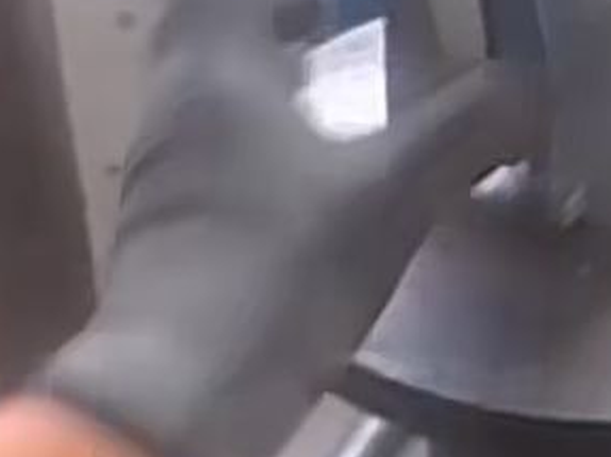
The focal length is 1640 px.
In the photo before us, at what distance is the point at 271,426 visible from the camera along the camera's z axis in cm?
40.7

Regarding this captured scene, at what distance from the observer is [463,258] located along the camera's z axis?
1.686ft

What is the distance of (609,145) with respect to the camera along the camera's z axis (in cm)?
52.6

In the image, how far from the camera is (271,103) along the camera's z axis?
0.425m

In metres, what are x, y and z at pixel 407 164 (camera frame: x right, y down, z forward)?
(0.026, -0.016, 0.416)

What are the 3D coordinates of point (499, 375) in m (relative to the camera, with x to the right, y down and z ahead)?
(0.056, 0.043, 0.477)

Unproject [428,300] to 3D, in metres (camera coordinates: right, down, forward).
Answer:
(0.037, 0.022, 0.497)

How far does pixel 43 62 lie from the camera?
551 millimetres

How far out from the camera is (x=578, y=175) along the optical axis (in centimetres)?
52.9

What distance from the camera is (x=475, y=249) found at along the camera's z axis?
517 mm

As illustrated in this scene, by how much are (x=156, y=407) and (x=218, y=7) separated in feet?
0.389

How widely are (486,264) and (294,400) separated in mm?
124

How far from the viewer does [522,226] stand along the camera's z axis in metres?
0.531

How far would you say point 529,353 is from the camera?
1.587 feet

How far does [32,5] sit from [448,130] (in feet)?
0.572
